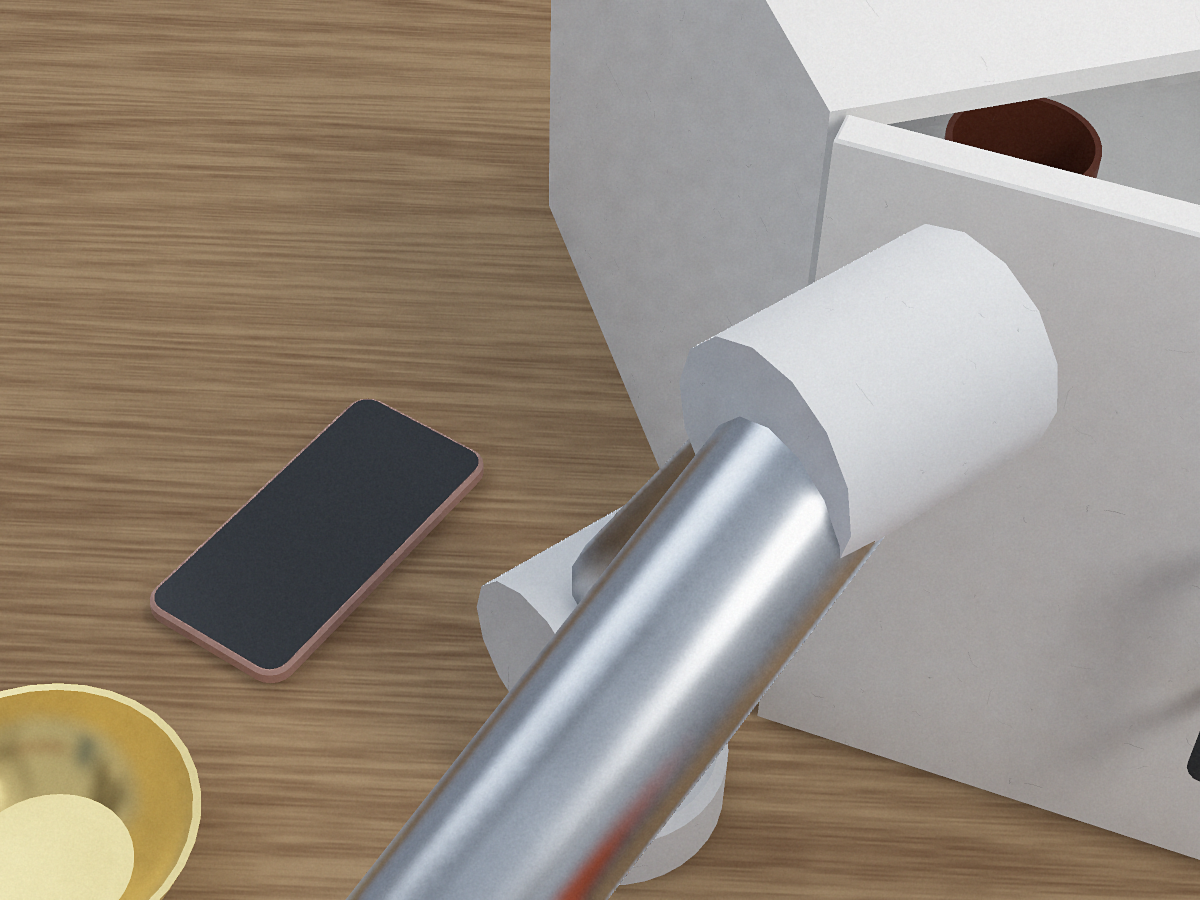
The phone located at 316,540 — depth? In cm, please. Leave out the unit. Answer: 92.1
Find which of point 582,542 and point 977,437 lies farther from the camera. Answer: point 582,542
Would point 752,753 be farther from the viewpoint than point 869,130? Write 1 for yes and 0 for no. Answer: 1
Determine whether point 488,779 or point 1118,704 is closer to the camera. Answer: point 488,779
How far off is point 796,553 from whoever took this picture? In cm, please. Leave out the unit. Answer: 54.7
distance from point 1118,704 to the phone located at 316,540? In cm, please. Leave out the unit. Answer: 33.6
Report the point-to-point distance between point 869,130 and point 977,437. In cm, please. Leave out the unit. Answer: 13.9
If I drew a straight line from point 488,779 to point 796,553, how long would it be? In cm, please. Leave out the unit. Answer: 9.4
